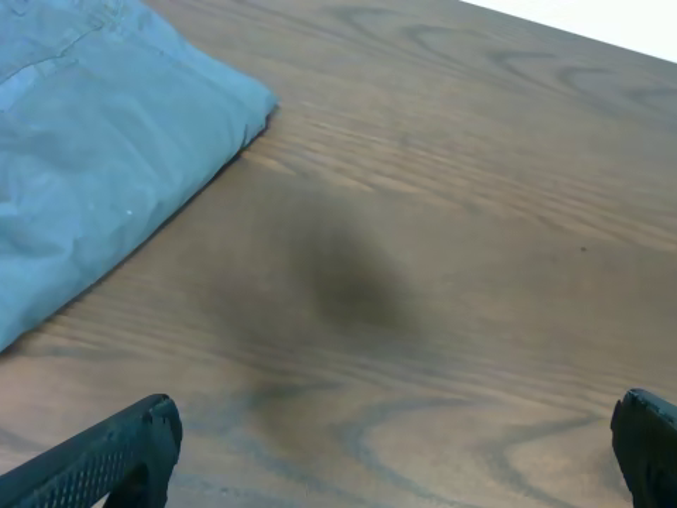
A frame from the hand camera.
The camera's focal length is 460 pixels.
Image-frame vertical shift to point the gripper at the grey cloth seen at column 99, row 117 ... up
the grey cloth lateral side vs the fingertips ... left
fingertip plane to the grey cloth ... 28.1 cm
